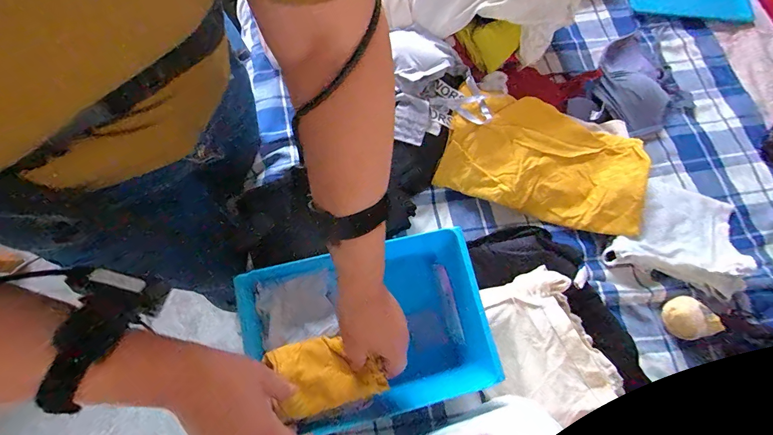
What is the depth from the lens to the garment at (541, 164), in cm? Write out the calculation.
Edge pixels: (449, 130), (646, 194)
Real size across the line of sight ≈ 34.7 cm
Apparent size = sqrt((646 - 449)^2 + (194 - 130)^2) = 207 px
Focal length ≈ 360 px
Distance = focal length * real size / apparent size = 360 * 34.7 / 207 = 60.3 cm
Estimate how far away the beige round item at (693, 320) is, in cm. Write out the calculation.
Edge pixels: (661, 318), (720, 318)
Real size across the line of sight ≈ 9.0 cm
Apparent size = 720 - 661 = 59 px
Distance = focal length * real size / apparent size = 360 * 9.0 / 59 = 54.9 cm
